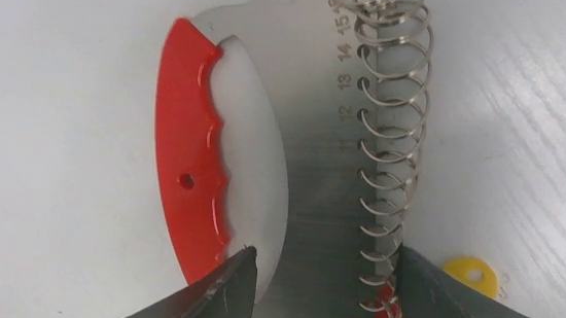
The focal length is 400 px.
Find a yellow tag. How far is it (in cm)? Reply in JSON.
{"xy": [469, 271], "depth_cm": 14.8}
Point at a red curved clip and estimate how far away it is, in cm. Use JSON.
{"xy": [192, 179], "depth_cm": 16.3}
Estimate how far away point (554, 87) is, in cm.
12.3
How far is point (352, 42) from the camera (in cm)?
13.1
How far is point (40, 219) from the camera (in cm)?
19.7
